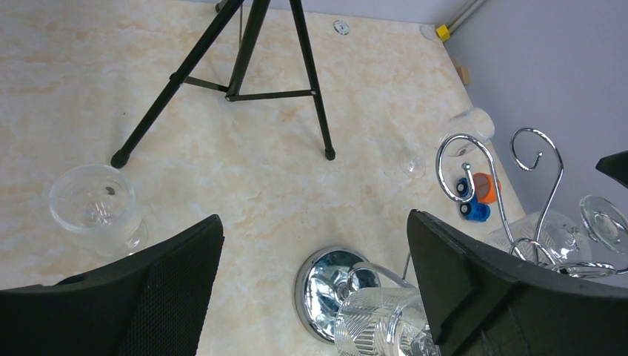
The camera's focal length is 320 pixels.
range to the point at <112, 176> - 28.4 cm
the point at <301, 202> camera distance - 54.1 cm
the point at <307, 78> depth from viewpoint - 64.4 cm
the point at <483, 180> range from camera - 66.6 cm
